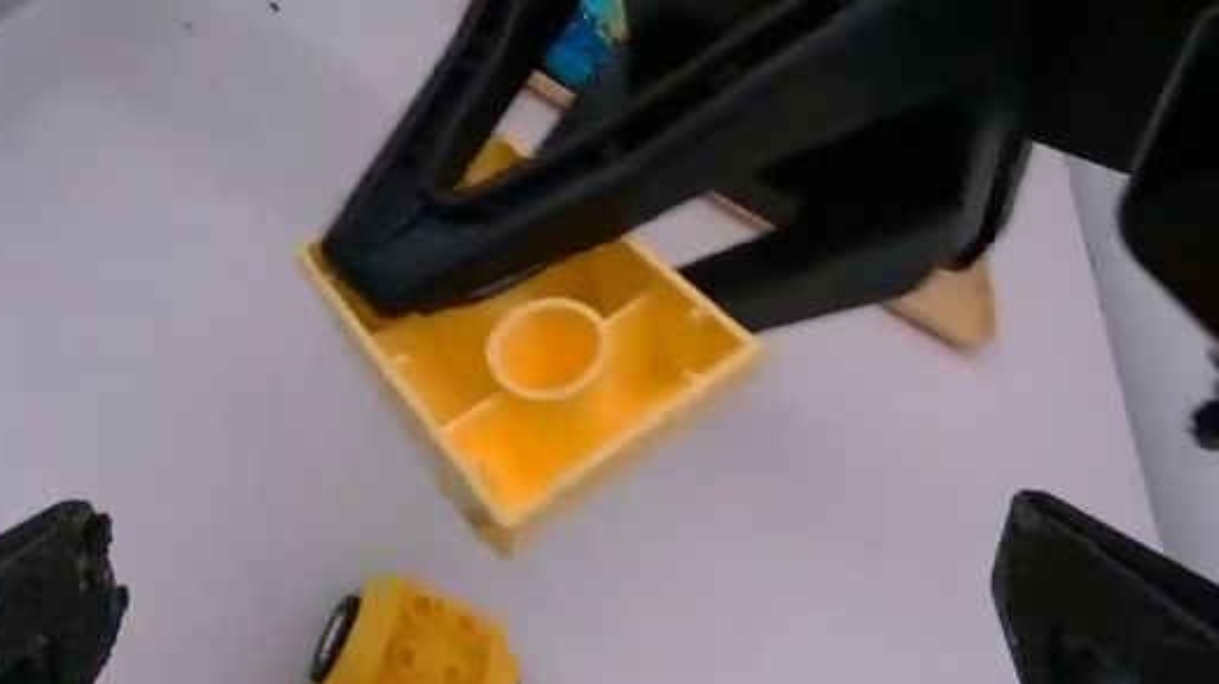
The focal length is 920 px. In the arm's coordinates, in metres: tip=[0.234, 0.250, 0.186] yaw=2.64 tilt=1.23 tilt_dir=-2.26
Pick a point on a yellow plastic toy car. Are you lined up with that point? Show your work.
Yellow plastic toy car: at (414, 673)
Where the gripper would land if lowered straight down: (555, 551)
Gap right in the image ≈ 0.060 m (measured in the arm's xy plane; from this camera angle, the point appears left of the landing spot)
Gap up in the image ≈ 0.044 m (measured in the arm's xy plane; from this camera angle, the point appears below the landing spot)
Image right, in the arm's axes = (cos(yaw), sin(yaw)) = (cos(2.64), sin(2.64)) = (-0.877, 0.481)
Image up, in the arm's axes = (-sin(yaw), cos(yaw)) = (-0.481, -0.877)
Move = gap right × image right + gap up × image up = 0.060 × (-0.877, 0.481) + 0.044 × (-0.481, -0.877) = (-0.074, -0.010) m
New position = tip + move = (0.234, 0.250) + (-0.074, -0.010) = (0.160, 0.240) m
Distance to move = √((-0.074)² + (-0.010)²) = 0.075 m
Lined up (within 0.02 m)? 0.075 ≥ 0.02, so no
